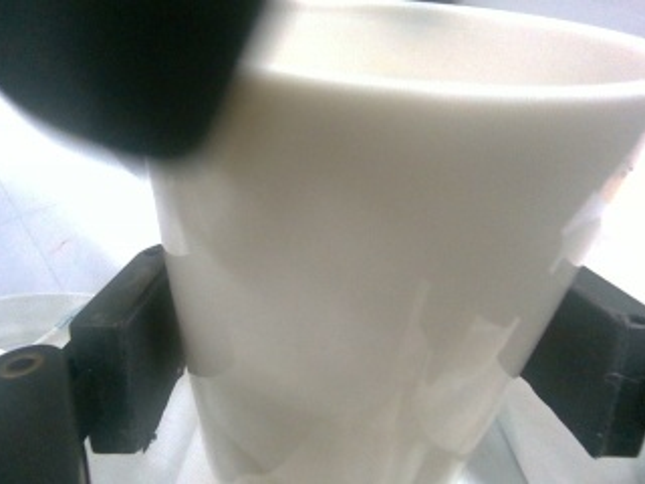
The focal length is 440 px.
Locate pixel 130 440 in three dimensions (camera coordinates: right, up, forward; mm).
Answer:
(-31, -32, 68)

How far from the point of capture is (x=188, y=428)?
0.19 meters

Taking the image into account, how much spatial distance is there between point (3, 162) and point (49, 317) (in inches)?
5.76

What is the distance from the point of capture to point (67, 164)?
12.15 inches

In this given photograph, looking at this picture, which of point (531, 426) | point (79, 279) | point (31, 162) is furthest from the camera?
point (31, 162)

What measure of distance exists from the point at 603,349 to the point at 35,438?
0.08m

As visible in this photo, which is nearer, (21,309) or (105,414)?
(105,414)

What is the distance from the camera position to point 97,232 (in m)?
0.27

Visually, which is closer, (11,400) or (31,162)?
(11,400)

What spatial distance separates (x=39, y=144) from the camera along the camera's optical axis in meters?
0.32

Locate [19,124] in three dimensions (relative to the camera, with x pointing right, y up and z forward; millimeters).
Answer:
(-237, 92, 330)

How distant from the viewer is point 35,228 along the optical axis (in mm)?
265

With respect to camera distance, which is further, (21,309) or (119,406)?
(21,309)

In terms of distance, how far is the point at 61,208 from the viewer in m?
0.28

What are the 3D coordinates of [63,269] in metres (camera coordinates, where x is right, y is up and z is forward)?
(-0.151, -0.016, 0.247)

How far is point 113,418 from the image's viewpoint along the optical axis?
0.07m

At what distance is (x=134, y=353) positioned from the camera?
0.214 feet

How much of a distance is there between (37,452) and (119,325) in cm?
2.0

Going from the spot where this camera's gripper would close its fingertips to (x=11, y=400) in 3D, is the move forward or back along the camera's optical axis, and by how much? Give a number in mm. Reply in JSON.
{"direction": "back", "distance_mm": 59}

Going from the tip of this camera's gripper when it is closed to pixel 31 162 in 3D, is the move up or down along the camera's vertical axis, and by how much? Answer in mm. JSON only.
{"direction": "up", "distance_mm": 66}

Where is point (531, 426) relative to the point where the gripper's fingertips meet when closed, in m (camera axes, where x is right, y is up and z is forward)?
(0.089, -0.074, 0.086)

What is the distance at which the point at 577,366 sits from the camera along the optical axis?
0.08 metres

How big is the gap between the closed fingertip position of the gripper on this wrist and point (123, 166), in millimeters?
261

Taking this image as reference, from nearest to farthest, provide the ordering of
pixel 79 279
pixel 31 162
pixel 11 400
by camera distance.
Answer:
pixel 11 400 < pixel 79 279 < pixel 31 162

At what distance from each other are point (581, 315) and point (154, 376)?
0.237 ft

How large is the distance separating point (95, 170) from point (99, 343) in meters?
0.29

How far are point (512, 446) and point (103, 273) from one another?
231 millimetres
